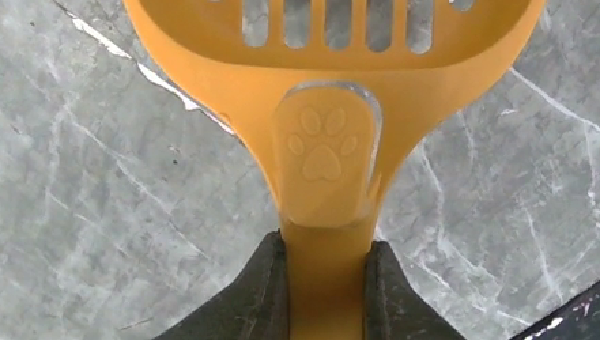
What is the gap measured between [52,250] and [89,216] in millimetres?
25

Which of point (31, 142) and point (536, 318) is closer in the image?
point (31, 142)

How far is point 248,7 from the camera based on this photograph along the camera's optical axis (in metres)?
0.180

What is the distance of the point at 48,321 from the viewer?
263 millimetres

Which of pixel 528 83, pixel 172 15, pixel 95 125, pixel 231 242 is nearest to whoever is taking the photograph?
pixel 172 15

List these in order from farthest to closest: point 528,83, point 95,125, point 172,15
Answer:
point 95,125 → point 528,83 → point 172,15

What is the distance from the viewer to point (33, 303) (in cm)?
25.7

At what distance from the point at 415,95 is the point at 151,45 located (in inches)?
2.30

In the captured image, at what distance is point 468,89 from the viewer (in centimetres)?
12.7

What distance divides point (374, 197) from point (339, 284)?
19mm

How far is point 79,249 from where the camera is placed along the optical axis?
0.239 metres

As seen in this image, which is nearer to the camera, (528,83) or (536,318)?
(528,83)

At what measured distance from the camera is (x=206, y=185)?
0.218 meters

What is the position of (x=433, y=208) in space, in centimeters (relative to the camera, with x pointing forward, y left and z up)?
(21.7, -5.0, -1.5)

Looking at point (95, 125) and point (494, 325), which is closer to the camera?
point (95, 125)

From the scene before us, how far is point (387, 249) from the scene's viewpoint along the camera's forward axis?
127 millimetres

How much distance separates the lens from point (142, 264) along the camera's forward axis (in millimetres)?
241

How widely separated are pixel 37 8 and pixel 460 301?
18.8 centimetres

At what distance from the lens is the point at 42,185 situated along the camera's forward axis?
22.3 cm

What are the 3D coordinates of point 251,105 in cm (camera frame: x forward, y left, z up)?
(13.0, 1.0, 1.4)

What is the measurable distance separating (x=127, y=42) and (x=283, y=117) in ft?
0.315

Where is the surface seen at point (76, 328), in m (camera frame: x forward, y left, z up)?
(0.264, 0.096, -0.069)

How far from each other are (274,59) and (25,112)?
11.2cm
